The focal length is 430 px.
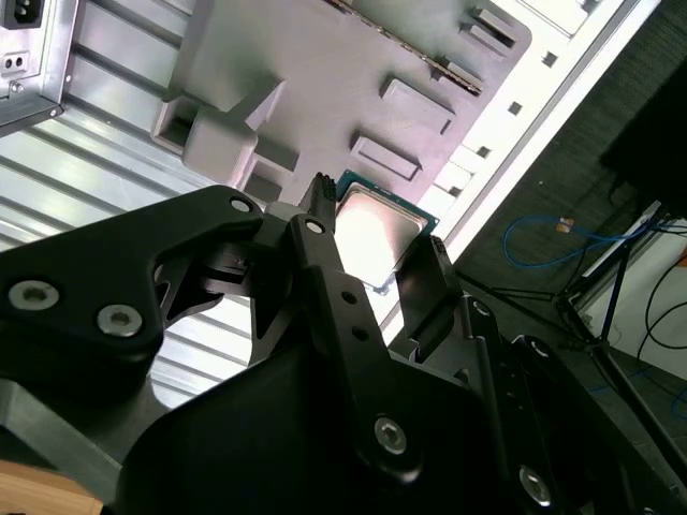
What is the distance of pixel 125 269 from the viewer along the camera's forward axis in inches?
2.87

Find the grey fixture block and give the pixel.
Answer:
[321, 76]

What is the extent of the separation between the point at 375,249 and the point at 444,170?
227 mm

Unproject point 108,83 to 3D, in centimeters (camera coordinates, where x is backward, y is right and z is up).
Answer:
(-32.3, -18.0, 13.2)

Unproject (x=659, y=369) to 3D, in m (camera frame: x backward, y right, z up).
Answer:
(-1.507, 1.139, -0.412)

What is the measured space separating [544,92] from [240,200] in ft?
0.98

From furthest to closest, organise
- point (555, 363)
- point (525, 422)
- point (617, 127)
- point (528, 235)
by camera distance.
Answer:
point (528, 235) → point (617, 127) → point (555, 363) → point (525, 422)

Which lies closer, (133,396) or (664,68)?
(133,396)

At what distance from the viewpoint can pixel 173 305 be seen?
0.326 feet

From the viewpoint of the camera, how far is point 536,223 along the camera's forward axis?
4.302 ft

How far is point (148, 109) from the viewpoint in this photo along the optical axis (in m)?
0.33

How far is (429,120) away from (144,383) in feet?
0.97

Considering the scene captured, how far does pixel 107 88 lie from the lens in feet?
1.07

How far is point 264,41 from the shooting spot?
0.988 ft

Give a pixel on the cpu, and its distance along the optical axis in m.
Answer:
(379, 230), 0.148 m

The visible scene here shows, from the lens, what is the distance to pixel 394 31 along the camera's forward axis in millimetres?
296

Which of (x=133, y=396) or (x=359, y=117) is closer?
(x=133, y=396)

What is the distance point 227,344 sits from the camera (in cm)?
46.0

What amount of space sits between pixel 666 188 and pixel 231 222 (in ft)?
4.12
